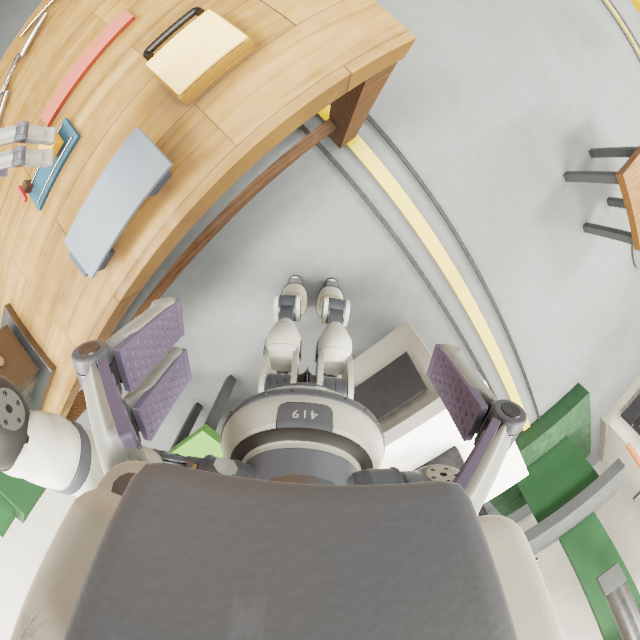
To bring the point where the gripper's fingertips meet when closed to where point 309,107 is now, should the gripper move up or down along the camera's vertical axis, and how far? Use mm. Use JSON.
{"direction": "up", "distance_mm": 366}

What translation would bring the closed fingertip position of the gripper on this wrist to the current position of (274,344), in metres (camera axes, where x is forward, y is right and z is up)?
(0.649, -0.120, -0.053)

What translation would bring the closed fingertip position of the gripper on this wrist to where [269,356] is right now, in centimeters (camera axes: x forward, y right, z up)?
(64.6, -13.4, -8.6)

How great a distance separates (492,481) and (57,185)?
2.508 ft

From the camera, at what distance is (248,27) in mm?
293

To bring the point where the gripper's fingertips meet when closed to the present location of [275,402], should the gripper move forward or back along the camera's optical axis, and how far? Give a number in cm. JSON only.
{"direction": "forward", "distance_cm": 34.8}

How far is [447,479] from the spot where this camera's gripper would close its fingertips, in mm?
376

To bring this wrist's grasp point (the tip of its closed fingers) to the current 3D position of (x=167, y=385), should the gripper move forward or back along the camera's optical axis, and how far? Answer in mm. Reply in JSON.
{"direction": "back", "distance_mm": 22}

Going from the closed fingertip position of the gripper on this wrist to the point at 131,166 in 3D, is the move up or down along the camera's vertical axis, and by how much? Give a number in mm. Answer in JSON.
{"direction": "up", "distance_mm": 246}

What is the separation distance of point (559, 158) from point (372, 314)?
4.854 ft

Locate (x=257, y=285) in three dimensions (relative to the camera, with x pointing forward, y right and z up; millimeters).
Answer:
(1346, -301, 166)

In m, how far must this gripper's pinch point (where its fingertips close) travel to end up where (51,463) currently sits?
0.270

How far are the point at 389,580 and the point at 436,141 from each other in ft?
4.808

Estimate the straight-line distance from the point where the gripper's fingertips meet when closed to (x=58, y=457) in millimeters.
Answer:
268

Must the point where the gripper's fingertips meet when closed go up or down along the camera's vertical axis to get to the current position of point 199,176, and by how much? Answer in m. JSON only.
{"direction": "up", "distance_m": 0.250}

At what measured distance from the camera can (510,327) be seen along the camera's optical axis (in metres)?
1.439

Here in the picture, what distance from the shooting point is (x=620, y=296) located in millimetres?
1350

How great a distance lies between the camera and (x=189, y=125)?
36.4cm

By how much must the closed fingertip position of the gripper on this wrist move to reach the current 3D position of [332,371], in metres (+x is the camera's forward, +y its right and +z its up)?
(0.685, 0.042, -0.134)

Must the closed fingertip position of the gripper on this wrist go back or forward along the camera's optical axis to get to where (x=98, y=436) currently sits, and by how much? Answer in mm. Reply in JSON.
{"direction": "back", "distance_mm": 82}
